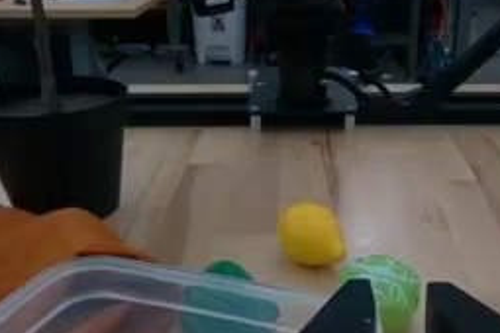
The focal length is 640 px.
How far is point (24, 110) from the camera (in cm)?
49.4
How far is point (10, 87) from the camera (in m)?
0.52
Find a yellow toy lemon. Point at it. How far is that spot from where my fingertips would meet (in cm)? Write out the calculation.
Where the fingertips would meet: pixel (402, 317), depth ≈ 11.0 cm
Yellow toy lemon: pixel (310, 232), depth ≈ 43.4 cm
Ahead = object depth - fingertip depth = 43.4 - 11.0 = 32.4 cm
Right of the fingertips ≈ -3.2 cm
Down from the fingertips ≈ -0.1 cm
Total distance = sqrt(ahead^2 + right^2 + down^2) = sqrt(32.4^2 + (-3.2)^2 + (-0.1)^2) = 32.6 cm
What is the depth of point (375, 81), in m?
0.79
